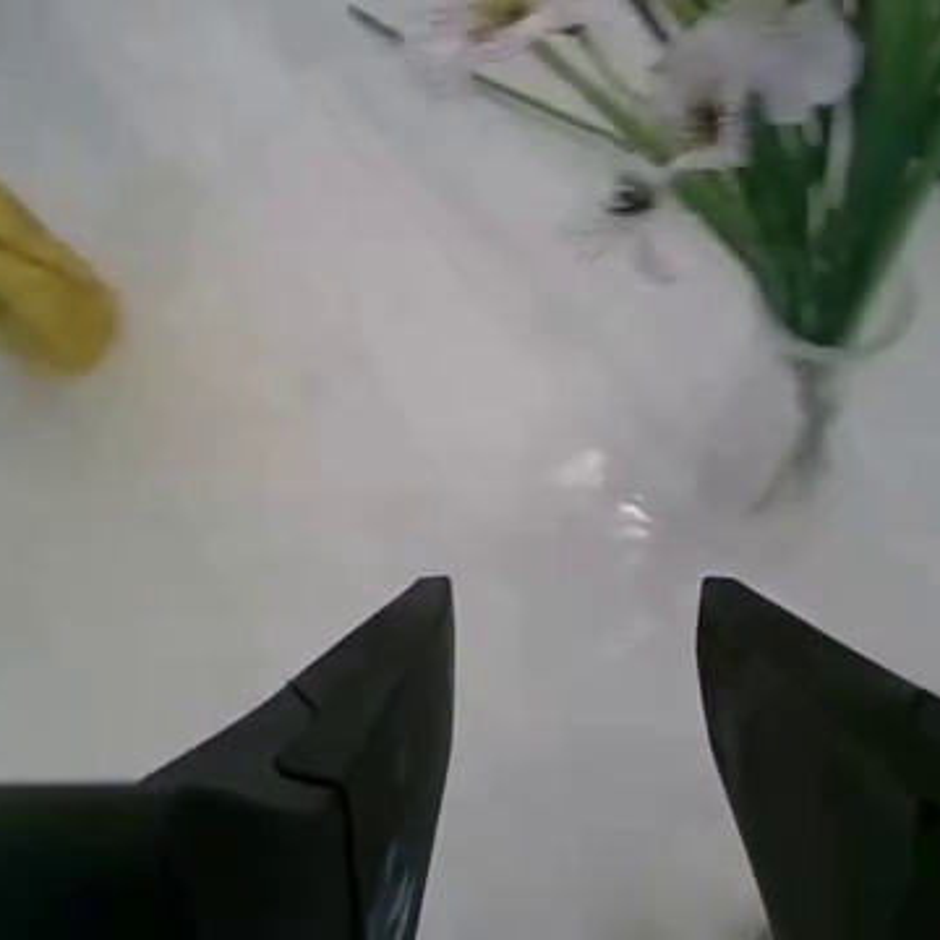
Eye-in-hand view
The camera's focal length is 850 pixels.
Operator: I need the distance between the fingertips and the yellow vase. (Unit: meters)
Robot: 0.38 m
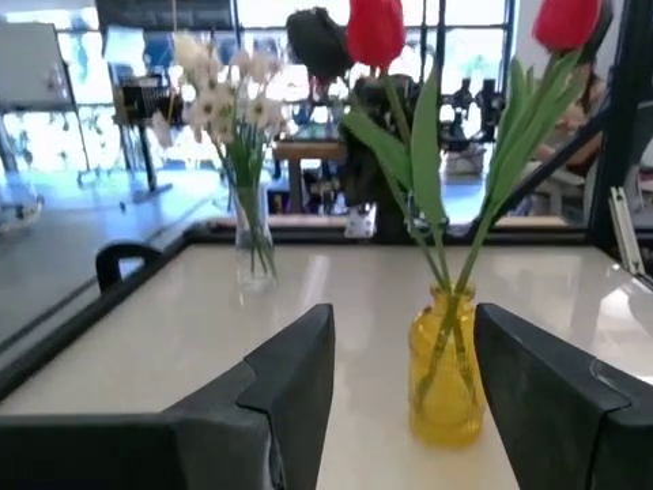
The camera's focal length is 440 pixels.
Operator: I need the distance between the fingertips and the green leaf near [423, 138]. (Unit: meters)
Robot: 0.15 m
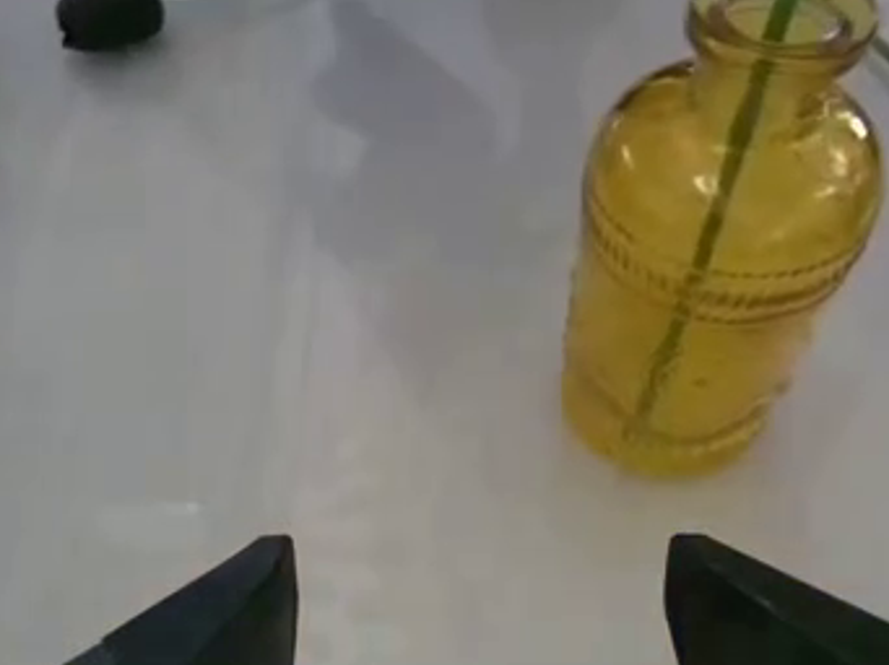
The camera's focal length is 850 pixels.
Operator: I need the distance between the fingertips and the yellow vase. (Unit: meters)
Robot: 0.11 m
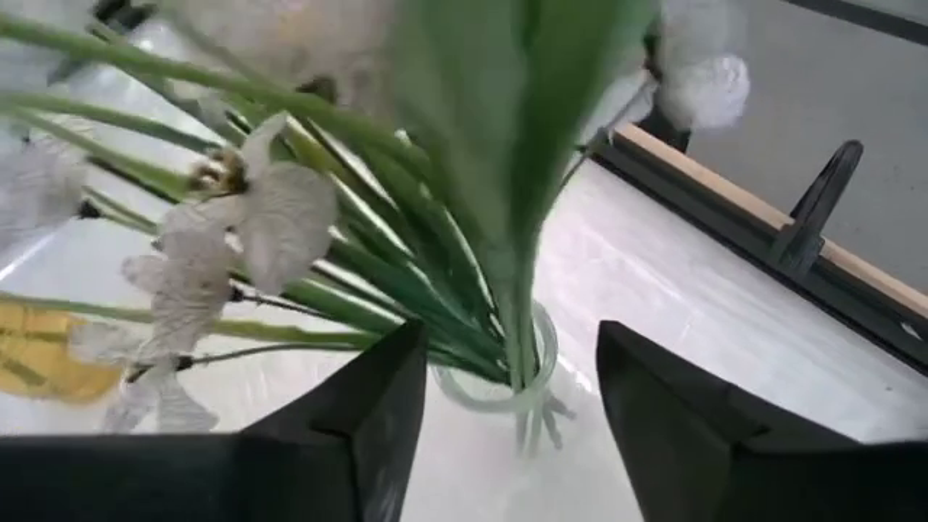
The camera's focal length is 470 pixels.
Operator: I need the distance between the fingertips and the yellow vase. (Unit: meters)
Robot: 0.39 m
